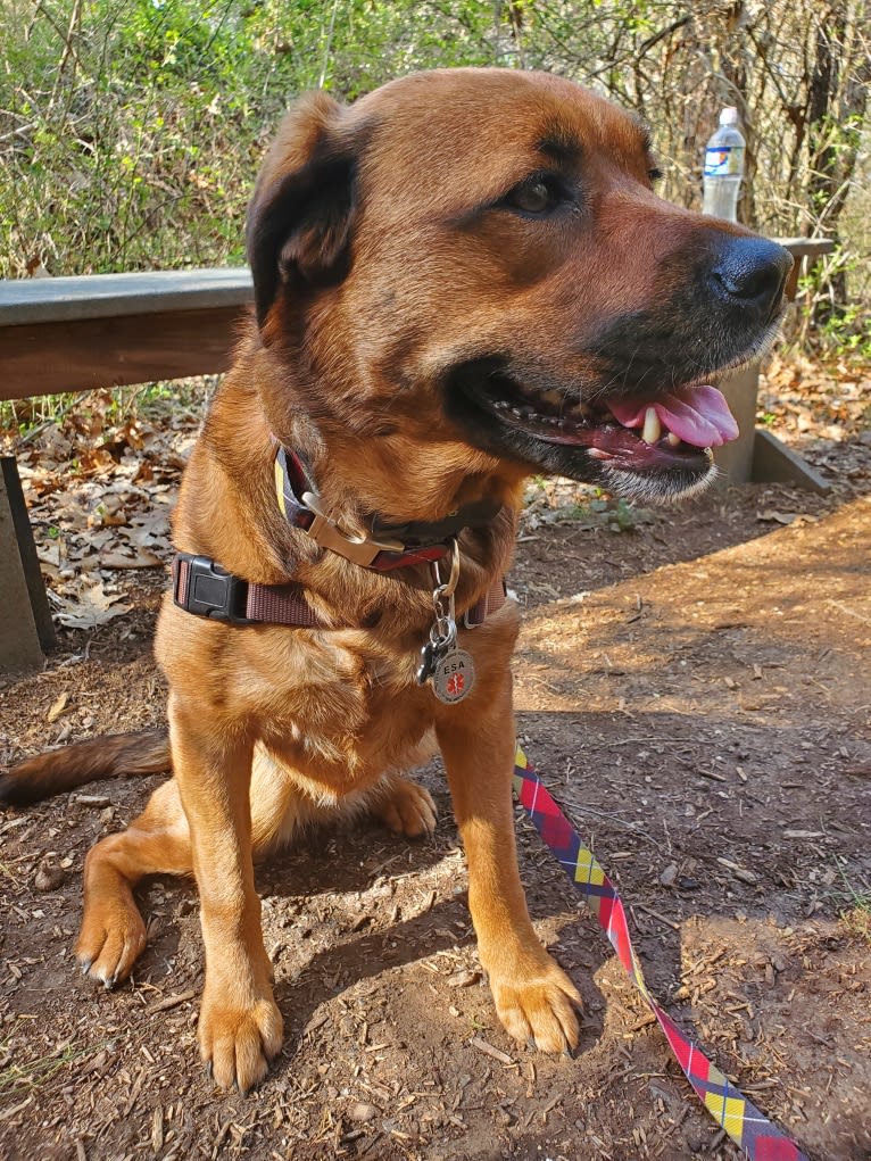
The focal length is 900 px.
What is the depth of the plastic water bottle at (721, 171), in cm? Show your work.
Endpoints: (730, 106), (718, 218)
Real size ≈ 22.8 cm
Size in the image = sqrt((730 - 718)^2 + (218 - 106)^2) = 113 px
Depth = focal length * real size / size in the image = 900 * 22.8 / 113 = 181.6 cm
